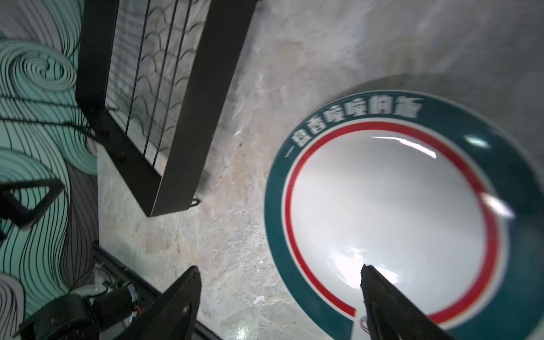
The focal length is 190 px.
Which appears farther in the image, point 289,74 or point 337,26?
point 289,74

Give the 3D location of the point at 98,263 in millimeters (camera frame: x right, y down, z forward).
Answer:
(-546, 270, 576)

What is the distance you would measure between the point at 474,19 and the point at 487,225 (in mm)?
135

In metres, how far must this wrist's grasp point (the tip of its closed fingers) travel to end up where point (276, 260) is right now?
0.12

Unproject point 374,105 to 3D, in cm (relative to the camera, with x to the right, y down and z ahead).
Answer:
(7.6, -4.6, 15.3)

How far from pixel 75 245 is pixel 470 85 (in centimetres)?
91.1

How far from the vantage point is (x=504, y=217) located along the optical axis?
0.407 ft

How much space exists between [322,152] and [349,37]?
0.10m

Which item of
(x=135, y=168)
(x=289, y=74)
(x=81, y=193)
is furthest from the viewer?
(x=81, y=193)

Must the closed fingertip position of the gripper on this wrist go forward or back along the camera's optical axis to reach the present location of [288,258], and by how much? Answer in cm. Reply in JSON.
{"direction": "forward", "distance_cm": 10.8}

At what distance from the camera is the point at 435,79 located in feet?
0.48

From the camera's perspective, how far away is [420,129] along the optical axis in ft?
0.47

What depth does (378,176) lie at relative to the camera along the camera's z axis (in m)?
0.17

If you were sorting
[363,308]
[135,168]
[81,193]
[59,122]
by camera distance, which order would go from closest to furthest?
[363,308] → [135,168] → [59,122] → [81,193]

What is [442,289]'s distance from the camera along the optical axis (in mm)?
146

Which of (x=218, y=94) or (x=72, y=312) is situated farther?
(x=72, y=312)

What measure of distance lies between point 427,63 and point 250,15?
17.3 centimetres

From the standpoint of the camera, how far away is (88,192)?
1.951 feet

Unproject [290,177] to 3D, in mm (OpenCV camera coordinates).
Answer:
(12, 10, 203)

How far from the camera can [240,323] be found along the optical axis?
0.26 metres

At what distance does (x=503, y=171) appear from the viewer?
0.12 meters

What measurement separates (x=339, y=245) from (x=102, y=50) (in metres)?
0.58

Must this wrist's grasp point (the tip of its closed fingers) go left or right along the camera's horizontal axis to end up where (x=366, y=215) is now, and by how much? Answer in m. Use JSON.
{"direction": "right", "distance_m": 0.080}

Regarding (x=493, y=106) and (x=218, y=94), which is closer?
(x=493, y=106)

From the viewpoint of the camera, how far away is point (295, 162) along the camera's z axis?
0.650 feet

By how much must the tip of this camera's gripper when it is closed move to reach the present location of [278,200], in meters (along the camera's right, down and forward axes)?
(0.000, -0.017, 0.113)

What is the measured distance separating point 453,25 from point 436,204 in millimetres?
125
